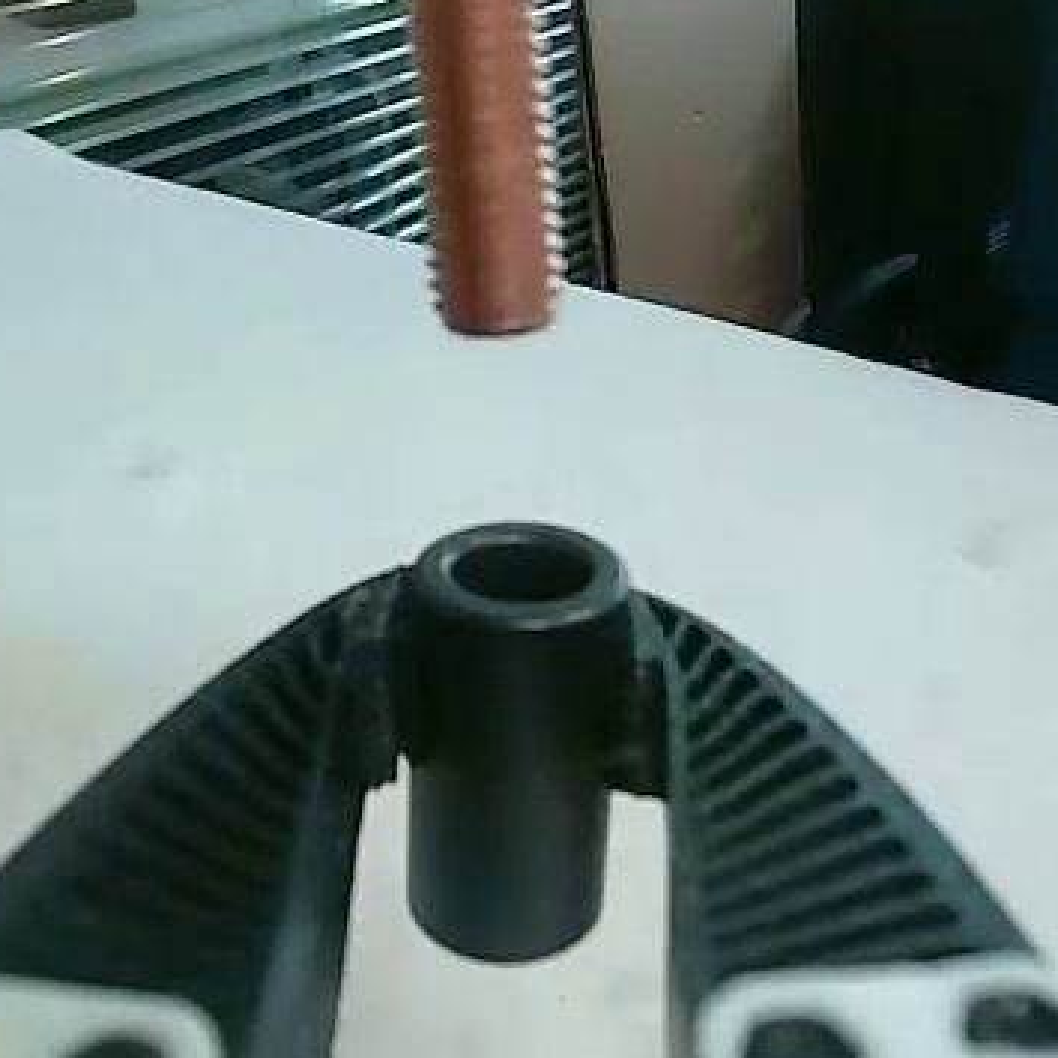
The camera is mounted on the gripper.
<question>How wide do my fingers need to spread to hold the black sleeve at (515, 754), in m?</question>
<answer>0.021 m</answer>
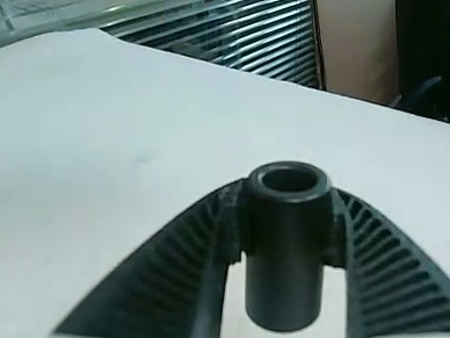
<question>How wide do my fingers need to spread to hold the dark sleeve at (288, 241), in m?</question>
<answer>0.021 m</answer>
